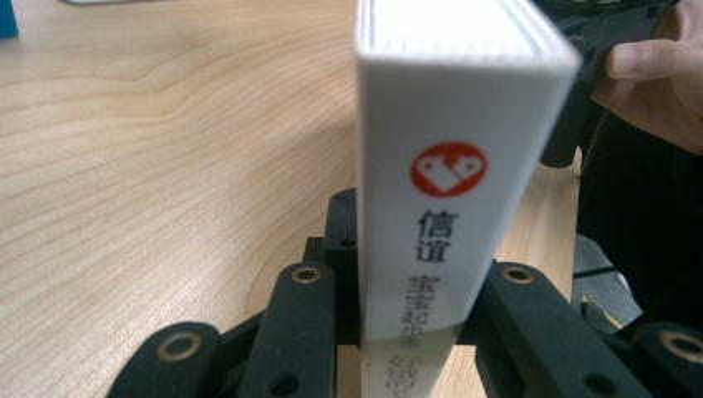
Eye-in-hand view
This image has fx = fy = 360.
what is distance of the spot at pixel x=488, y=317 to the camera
Estimated at 0.071 m.
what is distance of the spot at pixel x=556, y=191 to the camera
Estimated at 0.297 m.
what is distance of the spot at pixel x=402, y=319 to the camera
Estimated at 0.069 m.
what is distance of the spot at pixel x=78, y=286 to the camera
Estimated at 0.111 m.
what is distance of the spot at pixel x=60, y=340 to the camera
Estimated at 0.101 m.
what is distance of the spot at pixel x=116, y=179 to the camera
Estimated at 0.138 m.
